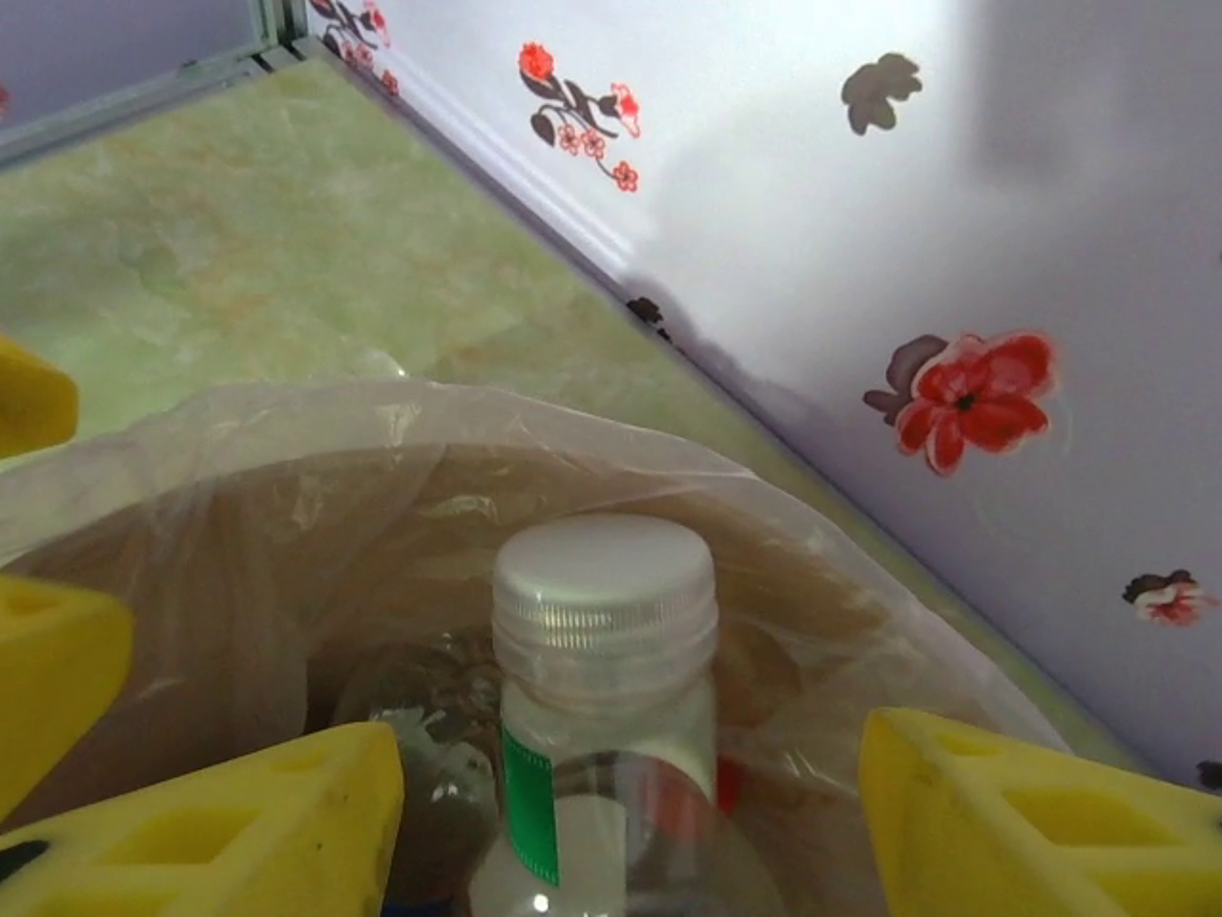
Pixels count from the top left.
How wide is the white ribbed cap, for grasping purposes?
3.8 centimetres
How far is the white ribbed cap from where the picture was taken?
11.7 centimetres
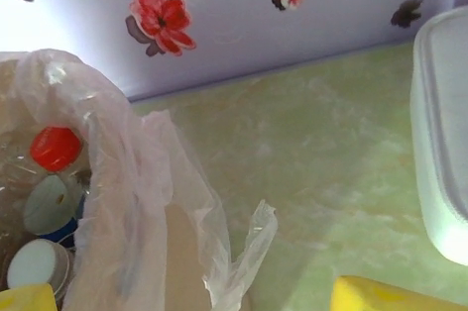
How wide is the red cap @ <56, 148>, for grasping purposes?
2.9 centimetres
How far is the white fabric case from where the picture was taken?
33.1 centimetres
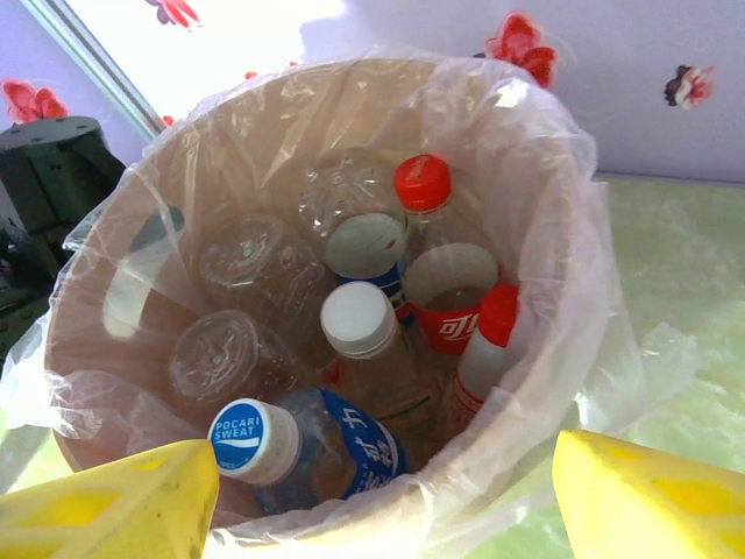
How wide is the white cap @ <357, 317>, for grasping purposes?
3.9 centimetres
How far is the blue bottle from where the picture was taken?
19.1 centimetres
